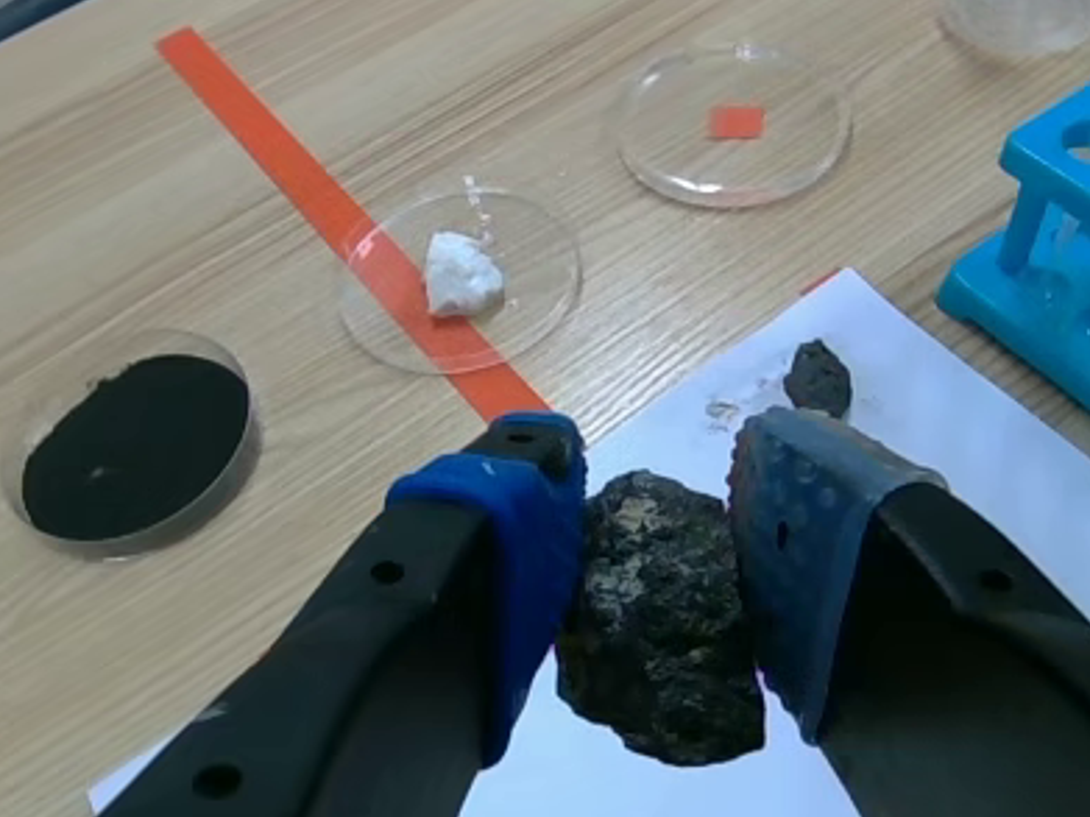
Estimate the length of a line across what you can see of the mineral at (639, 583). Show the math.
Actual span ≈ 3.8 cm
Edges: (619, 474), (673, 764)
Apparent span = sqrt((673 - 619)^2 + (764 - 474)^2) = 295 px
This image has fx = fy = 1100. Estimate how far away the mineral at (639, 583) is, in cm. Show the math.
Distance from the camera = focal length * actual span / apparent span = 1100 * 3.8 / 295 = 14.2 cm
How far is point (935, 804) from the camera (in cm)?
10.1
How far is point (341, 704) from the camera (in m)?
0.083
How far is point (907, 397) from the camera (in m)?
0.356
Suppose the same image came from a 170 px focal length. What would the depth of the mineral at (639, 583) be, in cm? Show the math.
Distance from the camera = focal length * actual span / apparent span = 170 * 3.8 / 295 = 2.2 cm
